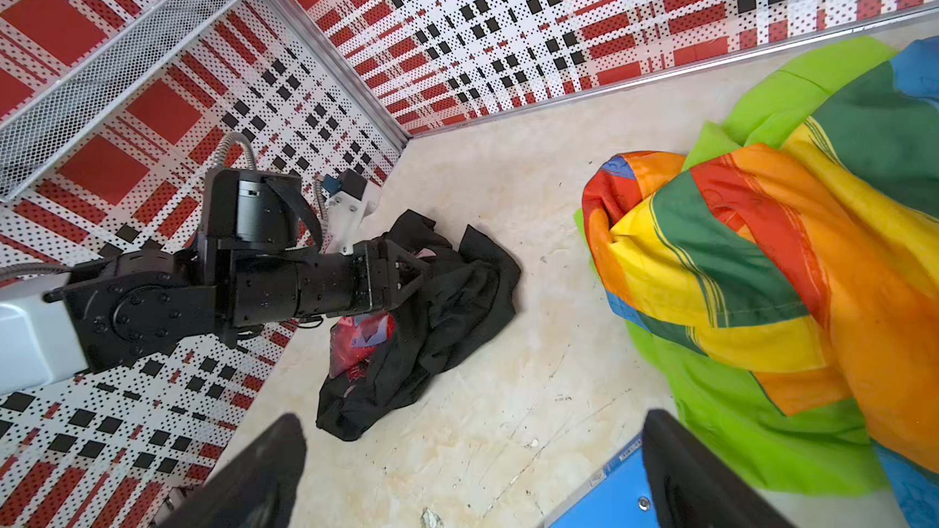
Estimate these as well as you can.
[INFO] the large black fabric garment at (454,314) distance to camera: 421 mm.
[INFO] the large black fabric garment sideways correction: Left: 22 mm.
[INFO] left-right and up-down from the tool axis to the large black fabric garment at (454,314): Left: 22 mm and down: 186 mm.
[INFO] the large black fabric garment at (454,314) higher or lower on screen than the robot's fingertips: Higher.
